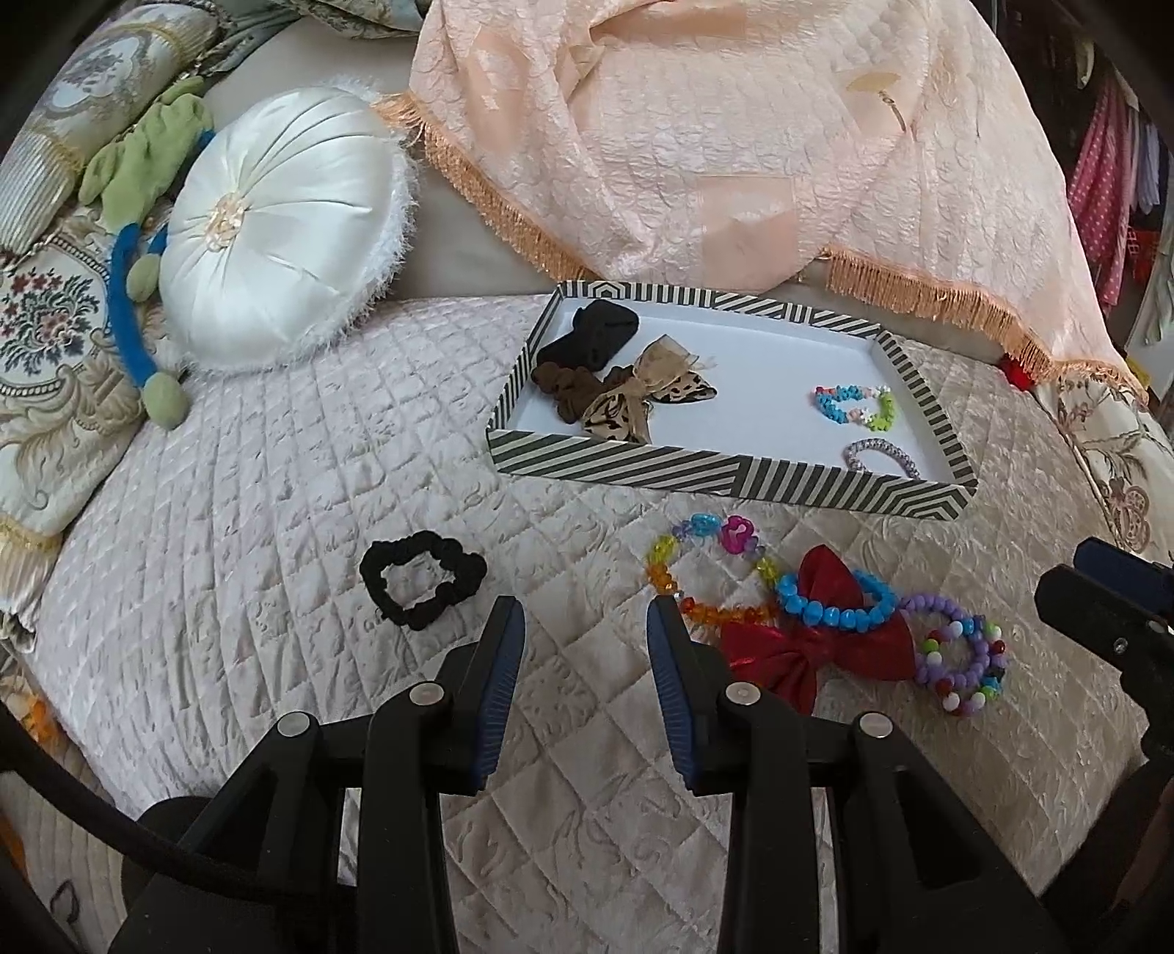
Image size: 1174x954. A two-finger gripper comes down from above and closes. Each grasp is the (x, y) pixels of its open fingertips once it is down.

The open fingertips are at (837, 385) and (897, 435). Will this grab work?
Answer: Yes

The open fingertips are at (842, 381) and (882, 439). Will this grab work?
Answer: Yes

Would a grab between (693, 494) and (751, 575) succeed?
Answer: No

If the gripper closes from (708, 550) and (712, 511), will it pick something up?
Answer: Yes

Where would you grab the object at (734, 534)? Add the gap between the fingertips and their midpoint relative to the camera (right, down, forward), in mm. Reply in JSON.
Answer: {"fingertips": [[712, 558], [717, 511]], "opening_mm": 34, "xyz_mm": [70, 23, 242]}

